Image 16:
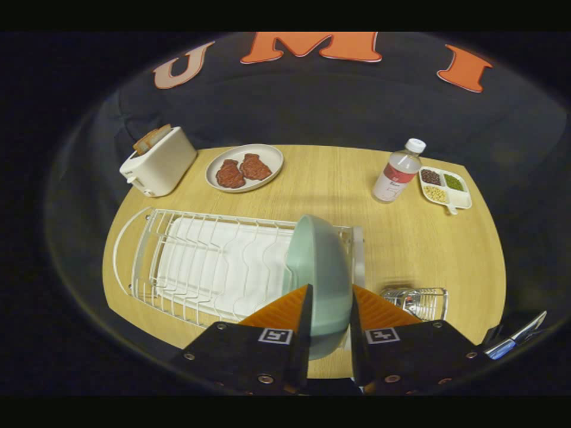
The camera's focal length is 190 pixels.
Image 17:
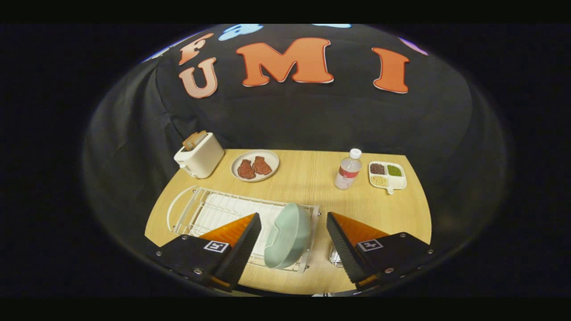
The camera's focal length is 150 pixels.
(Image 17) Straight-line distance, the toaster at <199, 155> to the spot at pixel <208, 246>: 0.515 m.
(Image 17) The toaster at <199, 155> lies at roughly 0.482 m from the camera.
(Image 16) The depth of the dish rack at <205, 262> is 0.354 m.
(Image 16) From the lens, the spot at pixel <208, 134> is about 0.557 m away.
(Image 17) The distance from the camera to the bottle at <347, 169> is 0.364 m.
